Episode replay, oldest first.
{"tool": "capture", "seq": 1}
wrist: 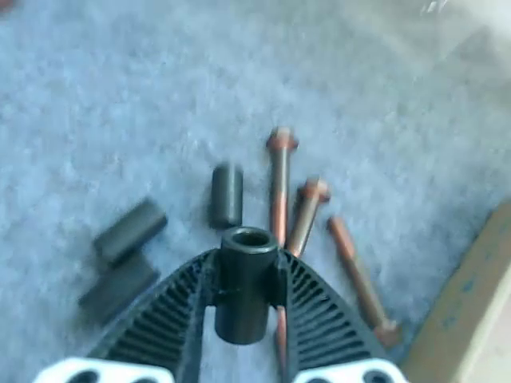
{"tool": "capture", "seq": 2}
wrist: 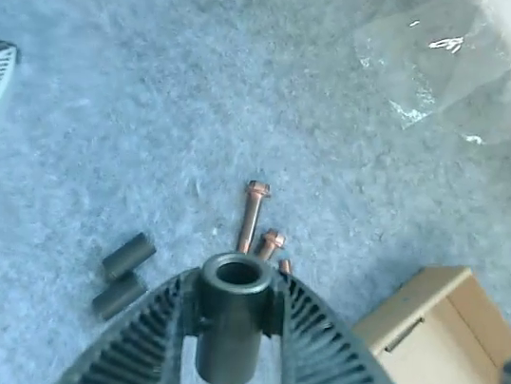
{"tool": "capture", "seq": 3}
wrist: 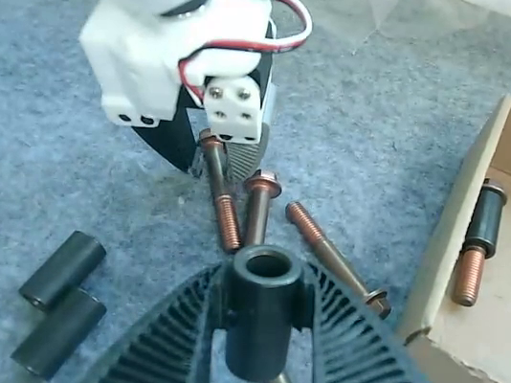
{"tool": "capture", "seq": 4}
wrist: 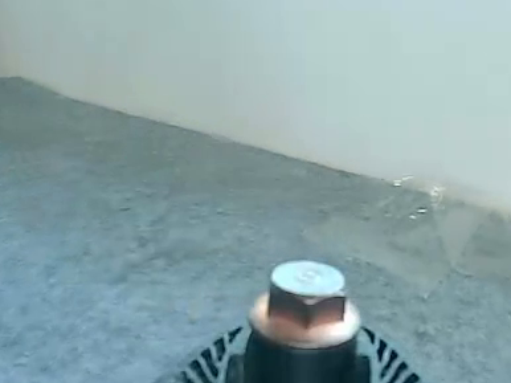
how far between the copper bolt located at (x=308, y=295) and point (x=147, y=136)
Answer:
20.7 in
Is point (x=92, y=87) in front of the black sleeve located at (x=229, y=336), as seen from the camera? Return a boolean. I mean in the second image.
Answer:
False
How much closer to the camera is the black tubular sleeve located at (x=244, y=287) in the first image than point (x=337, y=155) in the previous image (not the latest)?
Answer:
6.0 in
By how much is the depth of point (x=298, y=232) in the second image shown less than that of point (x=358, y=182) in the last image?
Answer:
7.1 in
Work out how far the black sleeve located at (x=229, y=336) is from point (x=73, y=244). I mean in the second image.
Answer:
8.7 in
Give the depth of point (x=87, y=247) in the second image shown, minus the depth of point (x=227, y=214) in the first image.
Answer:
4.2 in
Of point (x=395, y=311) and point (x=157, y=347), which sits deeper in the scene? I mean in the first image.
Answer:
Point (x=395, y=311)
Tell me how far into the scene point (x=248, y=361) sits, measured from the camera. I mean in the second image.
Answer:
4.6 in
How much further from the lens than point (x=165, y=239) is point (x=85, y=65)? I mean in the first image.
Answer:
1.9 in
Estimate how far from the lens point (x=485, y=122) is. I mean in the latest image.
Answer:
17.7 in
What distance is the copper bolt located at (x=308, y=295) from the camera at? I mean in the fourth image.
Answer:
4.2 in
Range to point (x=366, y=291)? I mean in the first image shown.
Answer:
7.6 in
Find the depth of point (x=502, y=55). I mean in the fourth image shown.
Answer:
16.7 in
